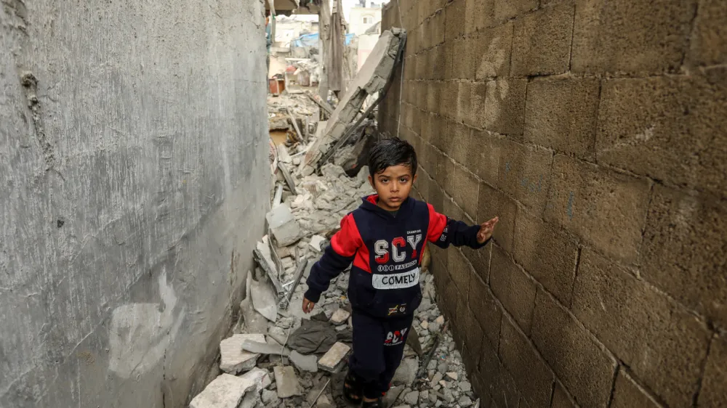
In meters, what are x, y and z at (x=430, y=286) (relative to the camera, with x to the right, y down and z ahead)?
(0.61, 0.76, 4.02)

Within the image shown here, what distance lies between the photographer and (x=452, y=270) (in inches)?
132

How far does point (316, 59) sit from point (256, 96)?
2255 centimetres

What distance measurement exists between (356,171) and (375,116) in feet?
8.65

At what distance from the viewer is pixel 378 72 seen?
6.33 meters

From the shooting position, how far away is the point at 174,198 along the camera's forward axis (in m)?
2.43

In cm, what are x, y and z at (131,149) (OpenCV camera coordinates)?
(-102, -24, 192)

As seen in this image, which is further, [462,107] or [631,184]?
[462,107]

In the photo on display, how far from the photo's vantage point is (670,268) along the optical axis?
117 centimetres

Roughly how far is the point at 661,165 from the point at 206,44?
8.91 ft

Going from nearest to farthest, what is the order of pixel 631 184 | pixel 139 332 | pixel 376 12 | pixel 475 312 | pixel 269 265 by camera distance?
pixel 631 184
pixel 139 332
pixel 475 312
pixel 269 265
pixel 376 12

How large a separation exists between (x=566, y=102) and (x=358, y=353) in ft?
5.72

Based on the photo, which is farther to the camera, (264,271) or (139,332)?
(264,271)

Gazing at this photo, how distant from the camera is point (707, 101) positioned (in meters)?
1.05

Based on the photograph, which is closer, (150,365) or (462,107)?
(150,365)

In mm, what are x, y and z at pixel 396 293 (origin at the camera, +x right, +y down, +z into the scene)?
(181, 490, 2387)

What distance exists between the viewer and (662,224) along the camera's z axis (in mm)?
1201

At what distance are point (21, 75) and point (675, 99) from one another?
1.80 meters

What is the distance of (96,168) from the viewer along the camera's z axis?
1.64 metres

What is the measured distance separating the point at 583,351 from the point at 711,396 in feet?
1.73

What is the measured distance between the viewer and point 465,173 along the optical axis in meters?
3.00

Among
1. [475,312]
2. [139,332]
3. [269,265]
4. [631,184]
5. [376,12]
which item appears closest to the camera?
[631,184]

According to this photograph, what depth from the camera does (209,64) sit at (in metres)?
2.99
